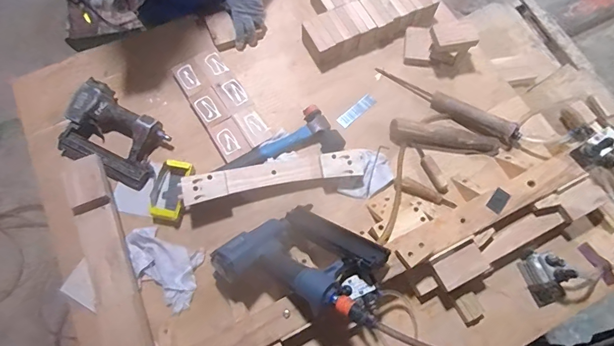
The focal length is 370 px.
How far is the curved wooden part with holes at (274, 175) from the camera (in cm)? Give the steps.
Edge pixels: (181, 193), (366, 159)
Real span ~ 38.8 cm
Apparent span = sqrt((366 - 181)**2 + (193 - 159)**2) = 188 px
Distance = focal length * real span / apparent span = 370 * 38.8 / 188 = 76.4 cm
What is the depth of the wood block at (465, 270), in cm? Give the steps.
Edge pixels: (439, 280), (483, 256)
Real span ~ 9.3 cm
Apparent span = sqrt((483 - 439)**2 + (280 - 256)**2) = 50 px
Distance = focal length * real span / apparent span = 370 * 9.3 / 50 = 68.8 cm
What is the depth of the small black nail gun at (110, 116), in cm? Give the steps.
Edge pixels: (64, 114), (154, 174)
Real span ~ 23.7 cm
Apparent span = sqrt((154 - 64)**2 + (174 - 114)**2) = 108 px
Distance = focal length * real span / apparent span = 370 * 23.7 / 108 = 81.2 cm
